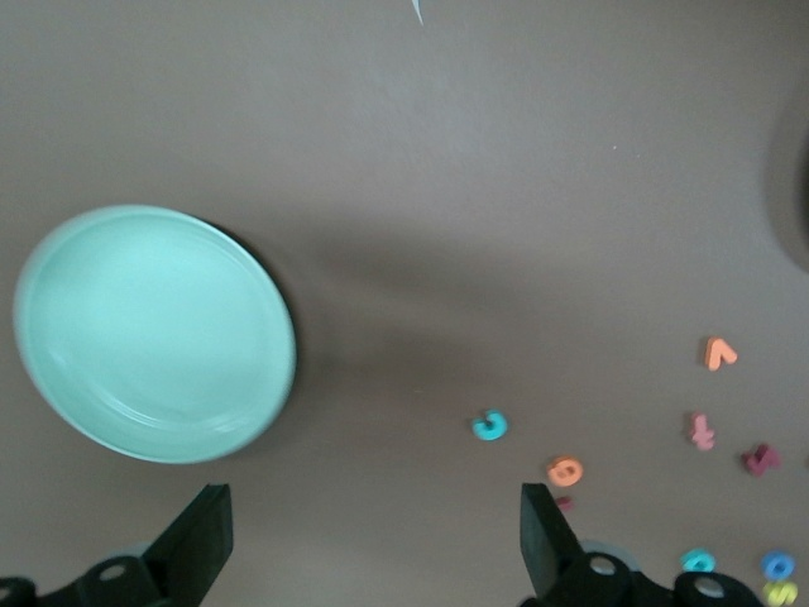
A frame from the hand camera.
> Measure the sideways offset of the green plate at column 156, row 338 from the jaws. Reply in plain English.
Best guess: 187 mm left.
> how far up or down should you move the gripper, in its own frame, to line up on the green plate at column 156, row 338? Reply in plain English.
Around 20 mm up, I think.
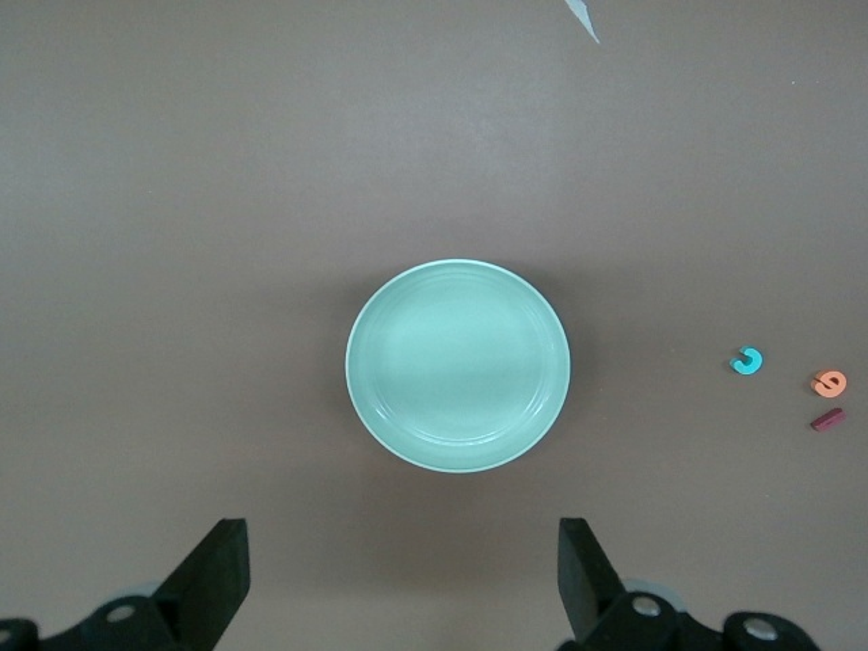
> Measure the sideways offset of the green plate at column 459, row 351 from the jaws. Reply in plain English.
Best guess: 29 mm right.
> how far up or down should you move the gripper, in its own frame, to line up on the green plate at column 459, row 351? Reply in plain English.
Around 16 mm up, I think.
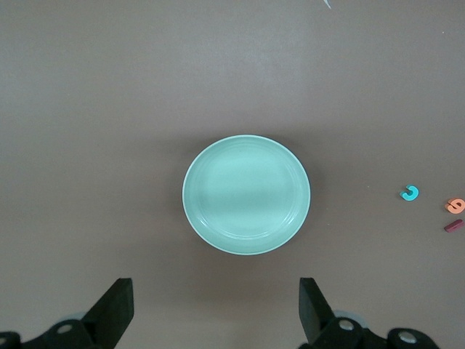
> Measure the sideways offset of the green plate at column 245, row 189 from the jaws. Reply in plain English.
Best guess: 28 mm right.
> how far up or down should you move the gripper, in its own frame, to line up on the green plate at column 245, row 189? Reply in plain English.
Around 18 mm up, I think.
